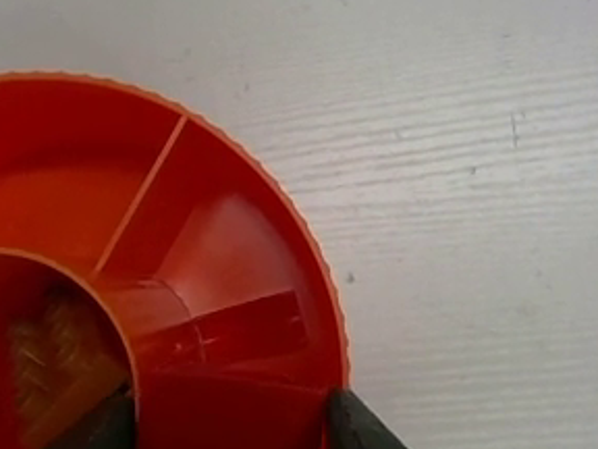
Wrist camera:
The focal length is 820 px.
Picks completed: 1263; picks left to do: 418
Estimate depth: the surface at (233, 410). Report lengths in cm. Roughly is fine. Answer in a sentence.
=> Looking through the camera, the surface at (233, 410) is about 14 cm away.
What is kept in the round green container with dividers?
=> The round divided container isn't green; it's orange-red.
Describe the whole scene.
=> A round, orange-red container with a ridged rim and inner dividers takes up the left side of the view. It rests on a pale surface with faint grain-like lines and small dark marks. Dark gripper tips show along the bottom edge.
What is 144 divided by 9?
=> 16
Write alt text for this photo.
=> Close view from above of part of a round, divided orange-red container on a pale, lined surface.
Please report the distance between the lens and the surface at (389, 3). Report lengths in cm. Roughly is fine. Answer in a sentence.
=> The surface at (389, 3) sits 29 cm from the camera.
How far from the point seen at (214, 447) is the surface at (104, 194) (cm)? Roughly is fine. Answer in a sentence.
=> Taking depth into account, the surface at (104, 194) and the point seen at (214, 447) are 11 cm apart.
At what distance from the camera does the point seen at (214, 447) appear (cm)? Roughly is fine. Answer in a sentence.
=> The point seen at (214, 447) sits 14 cm from the camera.
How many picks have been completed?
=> 1263 picks
